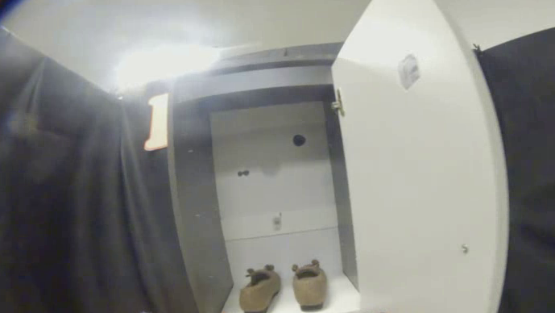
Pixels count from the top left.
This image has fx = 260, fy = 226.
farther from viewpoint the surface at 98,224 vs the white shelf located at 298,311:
surface at 98,224
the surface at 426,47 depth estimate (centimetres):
21.9
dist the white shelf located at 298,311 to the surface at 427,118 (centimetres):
51.5
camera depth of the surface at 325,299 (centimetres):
49.2
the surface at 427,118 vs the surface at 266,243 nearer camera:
surface at 427,118
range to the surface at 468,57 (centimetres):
16.6
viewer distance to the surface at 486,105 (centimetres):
15.6
